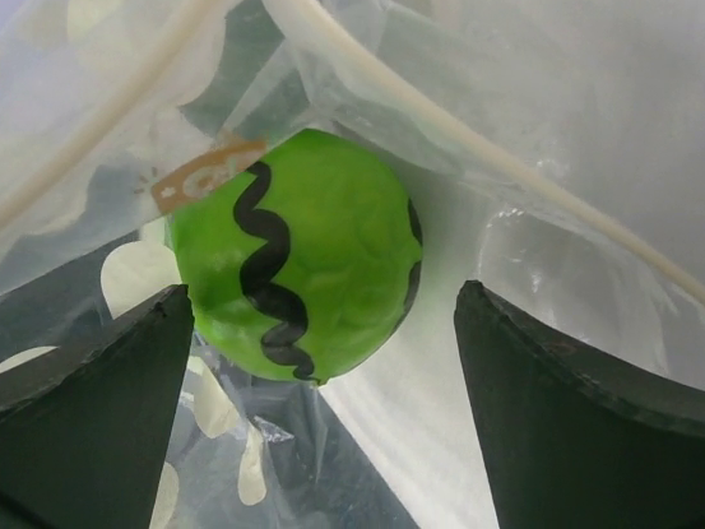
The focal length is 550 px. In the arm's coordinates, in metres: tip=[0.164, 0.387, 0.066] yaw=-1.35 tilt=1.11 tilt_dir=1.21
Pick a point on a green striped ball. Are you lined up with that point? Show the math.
Green striped ball: pixel (297, 254)
Going straight down, the gripper lands at: (316, 290)
Gap right in the picture ≈ 0.003 m
Gap up in the picture ≈ 0.014 m
Picture right, in the arm's axes = (cos(yaw), sin(yaw)) = (cos(-1.35), sin(-1.35)) = (0.219, -0.976)
Picture up, in the arm's axes = (-sin(yaw), cos(yaw)) = (0.976, 0.219)
Move = gap right × picture right + gap up × picture up = 0.003 × (0.219, -0.976) + 0.014 × (0.976, 0.219) = (0.014, 0.000) m
New position = tip + move = (0.164, 0.387) + (0.014, 0.000) = (0.178, 0.387) m
Length of the move = √(0.014² + 0.000²) = 0.014 m
Lined up (within 0.02 m)? 0.014 < 0.02, so yes
